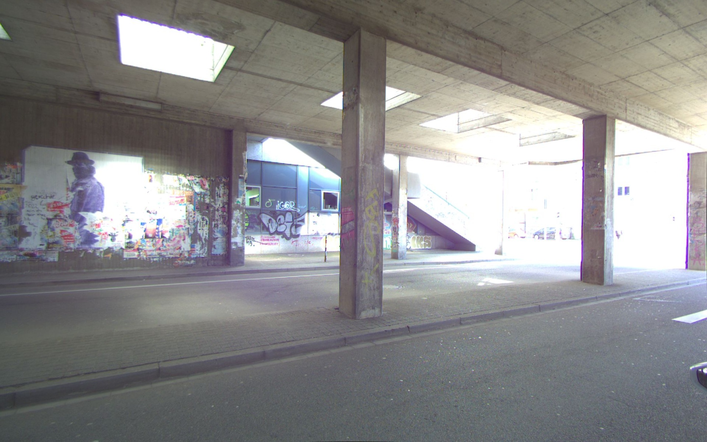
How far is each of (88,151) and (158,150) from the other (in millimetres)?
1763

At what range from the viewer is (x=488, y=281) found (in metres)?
9.44

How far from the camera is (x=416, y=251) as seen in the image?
1830cm

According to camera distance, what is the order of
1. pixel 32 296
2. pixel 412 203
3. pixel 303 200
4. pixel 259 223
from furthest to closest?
pixel 412 203 → pixel 303 200 → pixel 259 223 → pixel 32 296

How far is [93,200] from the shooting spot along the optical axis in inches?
409

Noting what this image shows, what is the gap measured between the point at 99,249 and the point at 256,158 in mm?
7413

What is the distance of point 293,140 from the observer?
14.0m

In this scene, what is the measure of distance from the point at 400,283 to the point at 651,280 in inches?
262

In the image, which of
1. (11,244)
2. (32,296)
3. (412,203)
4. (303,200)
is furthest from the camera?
(412,203)

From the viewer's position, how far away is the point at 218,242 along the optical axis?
12.2 metres

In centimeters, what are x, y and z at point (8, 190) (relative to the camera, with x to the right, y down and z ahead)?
(-907, -82, 945)

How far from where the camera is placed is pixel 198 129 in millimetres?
11871

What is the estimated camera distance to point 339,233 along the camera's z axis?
5497 millimetres

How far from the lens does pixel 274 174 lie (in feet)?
55.0

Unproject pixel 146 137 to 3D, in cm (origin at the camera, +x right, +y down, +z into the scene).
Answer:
(-641, -252, 1111)

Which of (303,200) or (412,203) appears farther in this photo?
(412,203)

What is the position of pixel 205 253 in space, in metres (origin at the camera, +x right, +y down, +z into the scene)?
(-4.99, 0.95, 12.02)

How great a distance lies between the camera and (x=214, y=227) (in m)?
12.1

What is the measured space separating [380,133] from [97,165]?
931 centimetres

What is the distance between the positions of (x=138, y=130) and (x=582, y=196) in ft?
41.5

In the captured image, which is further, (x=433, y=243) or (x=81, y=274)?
(x=433, y=243)

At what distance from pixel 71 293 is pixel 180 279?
2472 millimetres

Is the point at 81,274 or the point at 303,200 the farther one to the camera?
the point at 303,200
